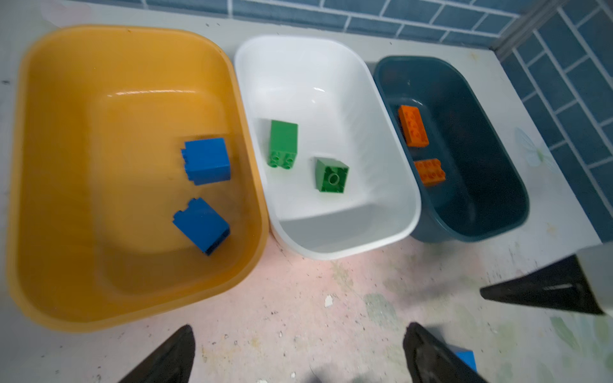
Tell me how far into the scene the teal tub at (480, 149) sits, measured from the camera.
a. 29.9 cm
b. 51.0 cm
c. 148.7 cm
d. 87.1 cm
a
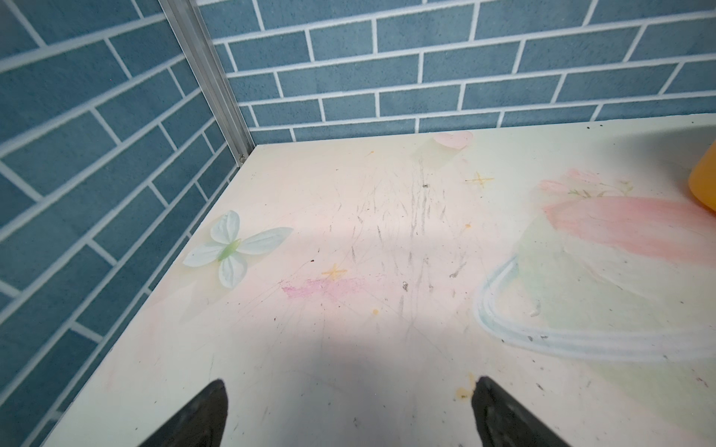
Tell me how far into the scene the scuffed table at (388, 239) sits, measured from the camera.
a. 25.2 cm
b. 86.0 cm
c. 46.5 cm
a
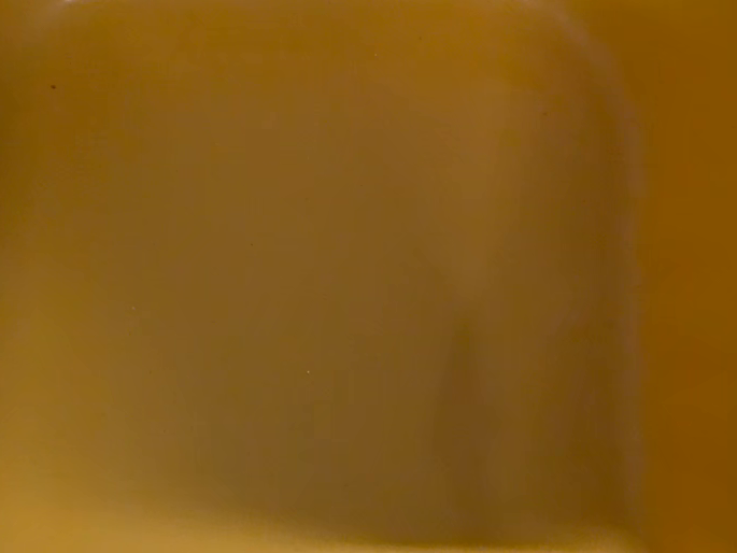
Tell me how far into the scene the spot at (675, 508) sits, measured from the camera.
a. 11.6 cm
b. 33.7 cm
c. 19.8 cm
a
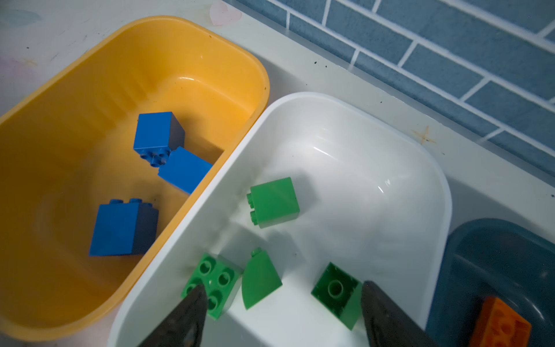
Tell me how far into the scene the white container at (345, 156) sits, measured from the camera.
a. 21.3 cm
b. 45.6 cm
a
